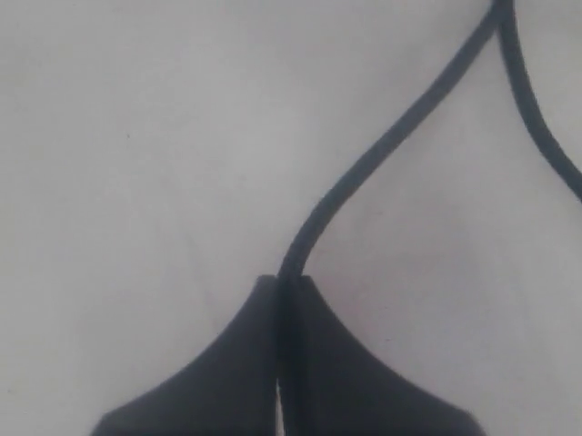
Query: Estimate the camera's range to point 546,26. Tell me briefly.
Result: Looks like 19.1cm.
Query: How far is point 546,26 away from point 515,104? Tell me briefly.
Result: approx 3.5cm
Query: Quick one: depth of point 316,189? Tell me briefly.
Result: Point 316,189 sits about 20.4cm away.
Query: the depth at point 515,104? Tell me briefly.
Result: That's 19.2cm.
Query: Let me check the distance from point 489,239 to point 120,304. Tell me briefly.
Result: I'd say 17.1cm.
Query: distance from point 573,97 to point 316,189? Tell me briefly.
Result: The distance is about 11.4cm.
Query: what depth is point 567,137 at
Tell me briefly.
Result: Roughly 18.9cm.
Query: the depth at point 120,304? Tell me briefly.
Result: I'd say 21.6cm.
